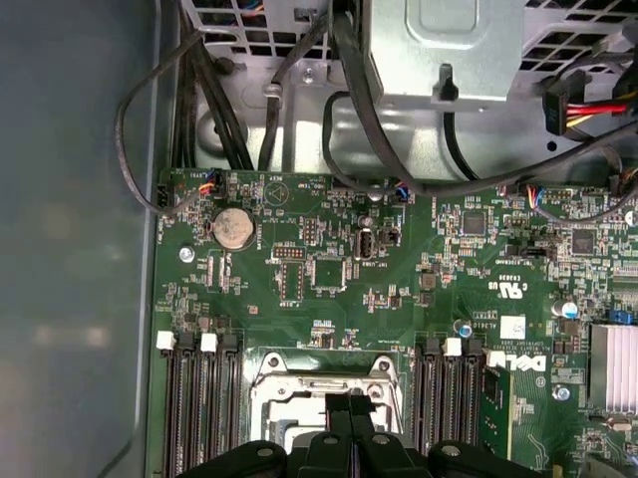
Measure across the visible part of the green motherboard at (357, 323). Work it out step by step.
Physical size ≈ 23.8 cm
Edges: (153, 323), (628, 323)
Apparent size = 628 − 153 = 475 px
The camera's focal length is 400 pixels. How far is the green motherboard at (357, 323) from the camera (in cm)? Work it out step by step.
Depth = focal length × physical size / apparent size = 400 × 23.8 / 475 = 20.0 cm
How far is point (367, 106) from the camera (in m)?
0.133
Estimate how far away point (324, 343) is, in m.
0.200
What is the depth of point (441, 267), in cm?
20.3
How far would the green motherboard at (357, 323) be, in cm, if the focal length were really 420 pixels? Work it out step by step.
Depth = focal length × physical size / apparent size = 420 × 23.8 / 475 = 21.0 cm
